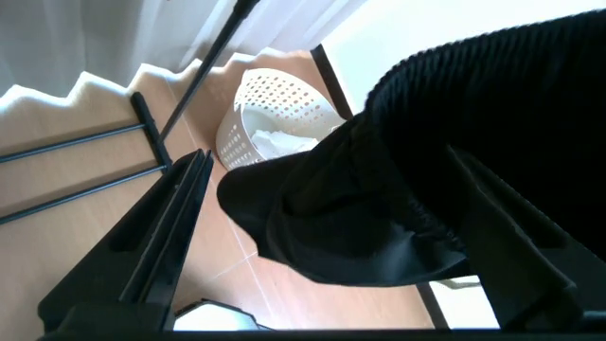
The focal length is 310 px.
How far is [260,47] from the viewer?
1.389m

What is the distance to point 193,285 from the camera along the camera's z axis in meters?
1.083

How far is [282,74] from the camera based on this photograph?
46.59 inches

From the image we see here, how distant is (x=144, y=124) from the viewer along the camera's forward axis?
1.120 metres

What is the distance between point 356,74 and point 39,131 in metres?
1.298

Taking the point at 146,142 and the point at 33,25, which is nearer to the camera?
the point at 33,25

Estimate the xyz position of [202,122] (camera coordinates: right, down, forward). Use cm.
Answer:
(-41.3, -20.0, 126.7)

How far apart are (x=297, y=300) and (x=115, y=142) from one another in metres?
0.935

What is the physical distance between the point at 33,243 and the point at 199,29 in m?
0.806

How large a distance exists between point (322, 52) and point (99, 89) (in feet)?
3.474

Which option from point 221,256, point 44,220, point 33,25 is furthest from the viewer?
point 221,256

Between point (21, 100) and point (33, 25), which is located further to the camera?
point (21, 100)

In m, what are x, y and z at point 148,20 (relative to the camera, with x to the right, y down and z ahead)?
(-0.419, -0.410, 0.828)

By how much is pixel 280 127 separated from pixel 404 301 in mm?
1116

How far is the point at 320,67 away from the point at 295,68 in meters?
0.165

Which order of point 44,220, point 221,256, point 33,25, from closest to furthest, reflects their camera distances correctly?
1. point 33,25
2. point 44,220
3. point 221,256

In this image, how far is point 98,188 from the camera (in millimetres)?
994

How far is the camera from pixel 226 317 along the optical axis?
859mm

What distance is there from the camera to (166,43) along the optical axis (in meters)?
0.988

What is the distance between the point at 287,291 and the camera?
1286mm

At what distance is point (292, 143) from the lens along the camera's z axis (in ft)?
4.443

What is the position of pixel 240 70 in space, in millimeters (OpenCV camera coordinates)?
(-294, -474, 1449)

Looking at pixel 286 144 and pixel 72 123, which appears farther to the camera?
pixel 286 144
